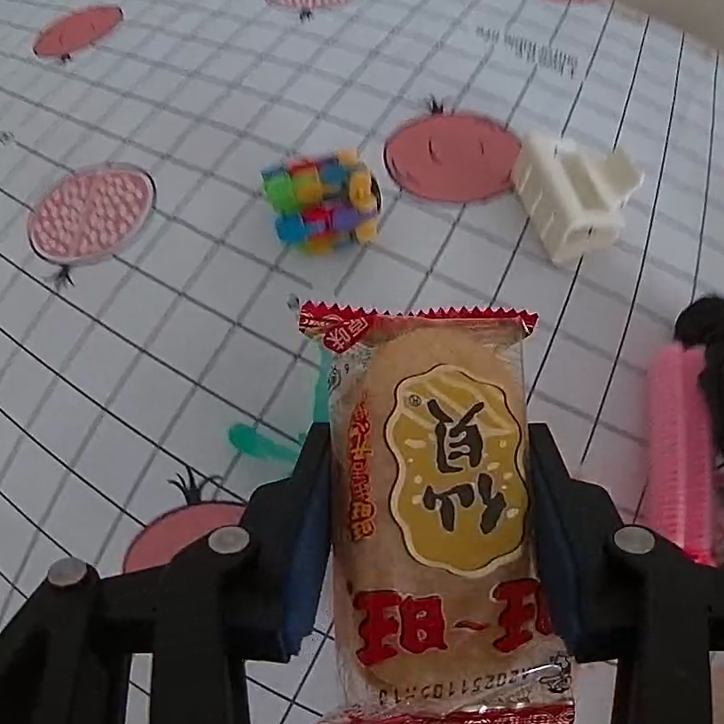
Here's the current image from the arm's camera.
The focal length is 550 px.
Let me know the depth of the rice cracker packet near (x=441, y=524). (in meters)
0.093 meters.

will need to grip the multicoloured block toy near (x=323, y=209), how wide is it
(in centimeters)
4.3 centimeters.

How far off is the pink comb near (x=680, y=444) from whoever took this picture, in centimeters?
18.1 centimeters.

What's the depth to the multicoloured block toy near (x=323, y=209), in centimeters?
20.2 centimeters.

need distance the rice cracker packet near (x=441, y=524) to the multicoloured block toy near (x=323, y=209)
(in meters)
0.138 meters.

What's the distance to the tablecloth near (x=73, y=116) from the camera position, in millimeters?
256 millimeters.

